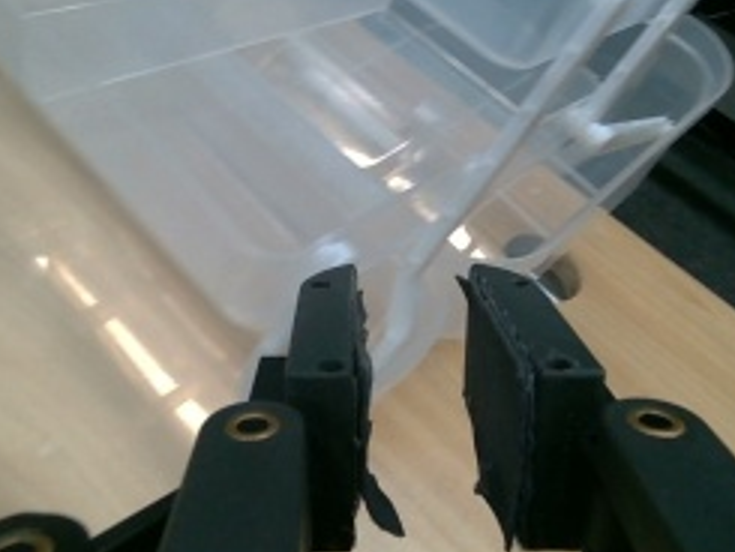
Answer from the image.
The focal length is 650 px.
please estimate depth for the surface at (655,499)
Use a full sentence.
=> Measured from the camera, the surface at (655,499) is 59 mm away.
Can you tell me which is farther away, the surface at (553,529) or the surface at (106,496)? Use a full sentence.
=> In terms of distance to the camera, between the surface at (553,529) and the surface at (106,496) the larger belongs to the surface at (106,496).
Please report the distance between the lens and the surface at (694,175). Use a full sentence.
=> The distance between the lens and the surface at (694,175) is 1745 mm.
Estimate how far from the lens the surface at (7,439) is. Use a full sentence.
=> The distance from the camera to the surface at (7,439) is 240 mm.
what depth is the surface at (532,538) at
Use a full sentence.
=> From where the picture was taken, the surface at (532,538) is about 80 mm away.
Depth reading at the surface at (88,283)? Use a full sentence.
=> The range from the camera to the surface at (88,283) is 291 mm.
